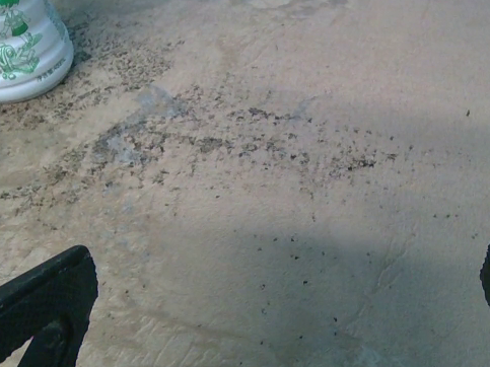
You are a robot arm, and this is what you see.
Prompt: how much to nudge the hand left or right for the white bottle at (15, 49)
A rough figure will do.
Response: 14 cm to the left, more or less.

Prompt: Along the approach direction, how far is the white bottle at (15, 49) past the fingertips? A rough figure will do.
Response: Approximately 12 cm.

